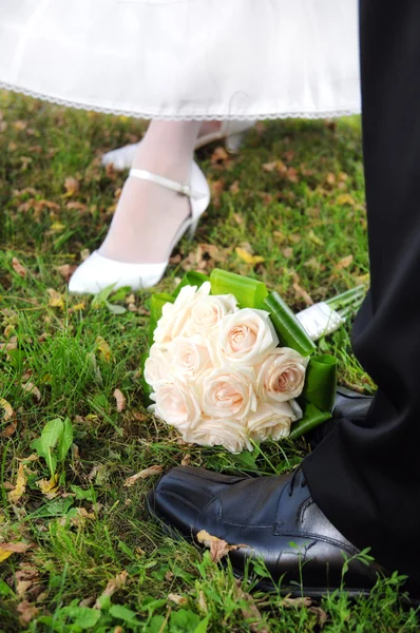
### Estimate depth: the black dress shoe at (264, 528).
104.7 cm

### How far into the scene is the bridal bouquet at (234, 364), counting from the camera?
112.0 cm

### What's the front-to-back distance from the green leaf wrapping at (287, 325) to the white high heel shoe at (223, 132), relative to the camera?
74.5 cm

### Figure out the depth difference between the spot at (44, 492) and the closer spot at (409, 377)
23.5 cm

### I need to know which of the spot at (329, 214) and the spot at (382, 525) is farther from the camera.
the spot at (329, 214)

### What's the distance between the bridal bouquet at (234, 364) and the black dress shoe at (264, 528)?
17.4 cm

